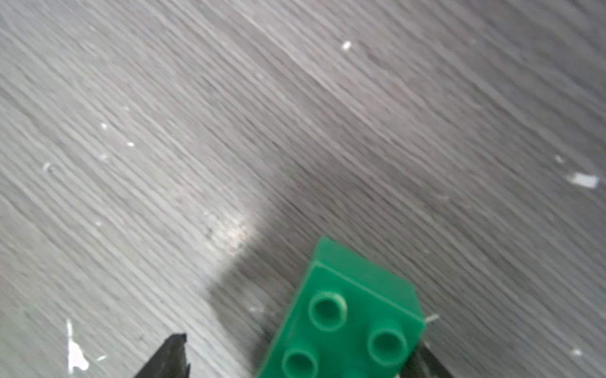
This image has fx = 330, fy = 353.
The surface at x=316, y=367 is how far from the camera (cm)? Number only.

8.3

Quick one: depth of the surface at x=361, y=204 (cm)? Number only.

9.9

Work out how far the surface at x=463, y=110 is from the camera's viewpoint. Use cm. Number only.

8.9

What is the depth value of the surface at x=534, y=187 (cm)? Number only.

9.0

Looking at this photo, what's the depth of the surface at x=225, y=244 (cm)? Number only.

10.8

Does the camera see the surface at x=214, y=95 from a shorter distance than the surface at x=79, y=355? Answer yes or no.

yes

